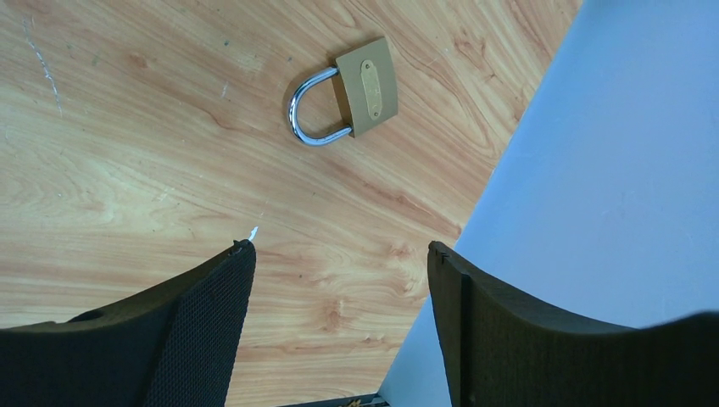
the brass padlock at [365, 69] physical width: 0.059 m
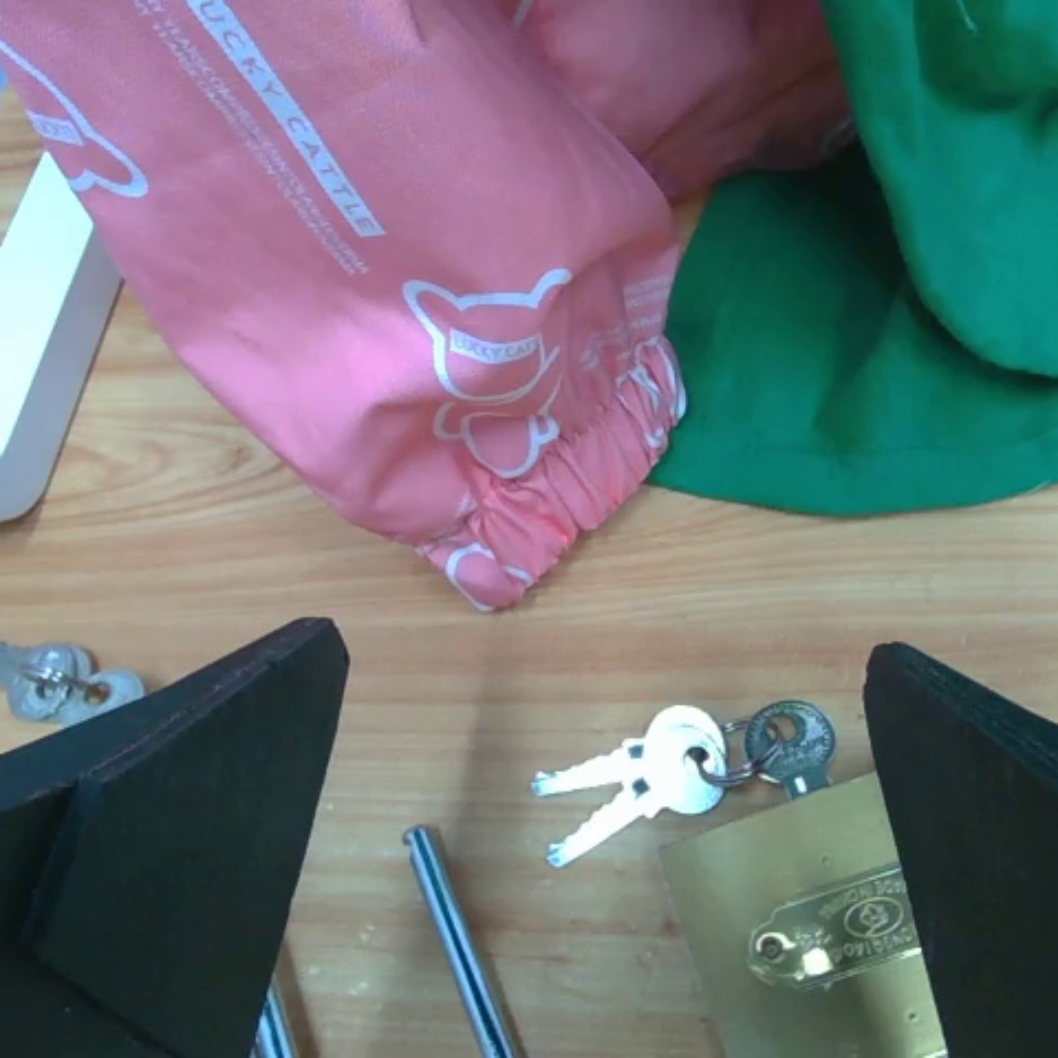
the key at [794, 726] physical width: 0.019 m
